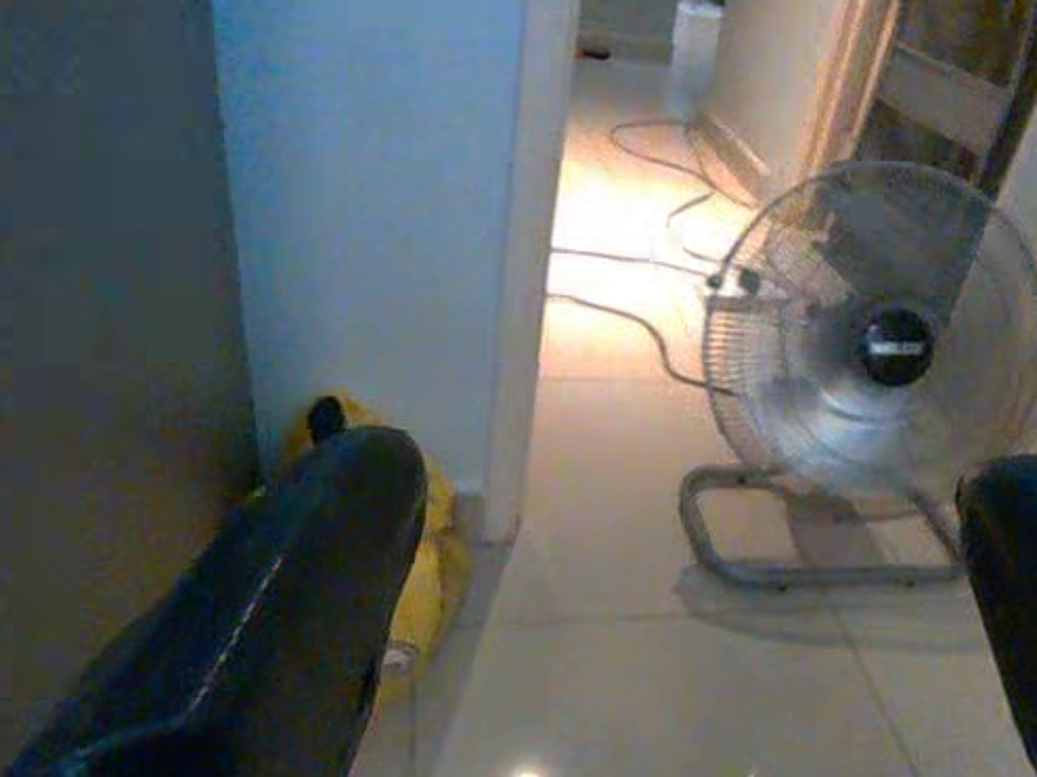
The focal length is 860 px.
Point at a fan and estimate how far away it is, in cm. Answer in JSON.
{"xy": [878, 311], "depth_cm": 107.9}
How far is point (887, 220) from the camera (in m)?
1.05
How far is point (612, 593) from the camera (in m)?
1.11
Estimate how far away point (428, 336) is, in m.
0.96
